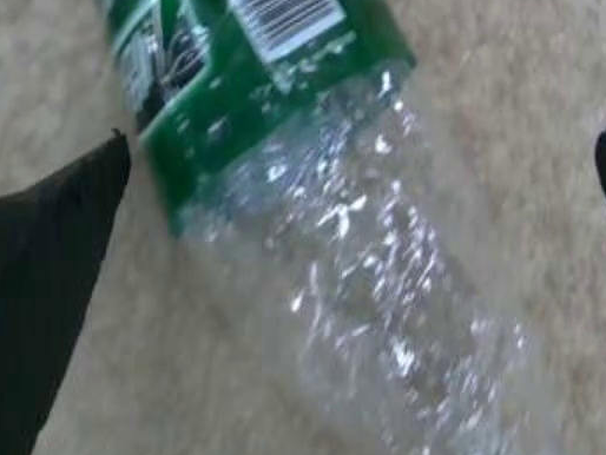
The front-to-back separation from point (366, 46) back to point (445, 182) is thirty-six millimetres.
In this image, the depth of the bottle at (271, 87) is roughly one hundred nineteen millimetres.
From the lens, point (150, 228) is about one hundred fifty-eight millimetres away.
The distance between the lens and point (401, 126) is one hundred thirty-six millimetres.
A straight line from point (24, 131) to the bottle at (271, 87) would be eighty-four millimetres long.
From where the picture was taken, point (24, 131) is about one hundred sixty-two millimetres away.
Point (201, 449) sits one hundred forty-four millimetres from the camera.
